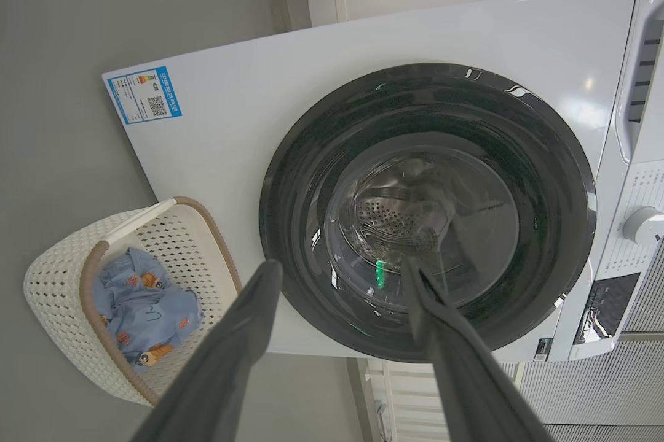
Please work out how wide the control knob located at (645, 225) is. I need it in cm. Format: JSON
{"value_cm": 5.1}
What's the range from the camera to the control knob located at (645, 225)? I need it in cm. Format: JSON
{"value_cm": 39.7}
